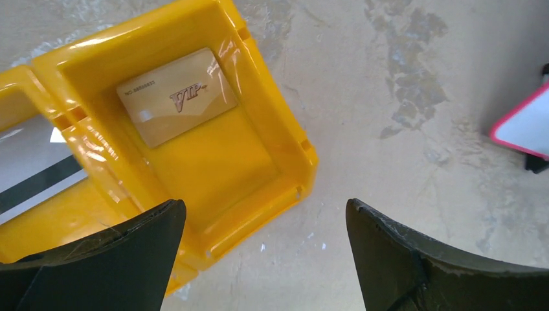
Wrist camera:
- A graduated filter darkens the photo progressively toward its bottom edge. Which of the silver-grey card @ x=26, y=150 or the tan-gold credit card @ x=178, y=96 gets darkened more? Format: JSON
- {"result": "the silver-grey card"}
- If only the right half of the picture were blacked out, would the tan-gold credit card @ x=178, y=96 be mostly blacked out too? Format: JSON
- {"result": "no"}
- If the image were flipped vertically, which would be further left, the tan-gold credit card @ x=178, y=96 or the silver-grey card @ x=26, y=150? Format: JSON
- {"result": "the silver-grey card"}
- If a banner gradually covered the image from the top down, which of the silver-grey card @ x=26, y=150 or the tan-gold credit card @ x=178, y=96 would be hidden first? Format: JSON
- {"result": "the tan-gold credit card"}
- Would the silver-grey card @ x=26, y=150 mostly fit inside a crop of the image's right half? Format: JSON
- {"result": "no"}
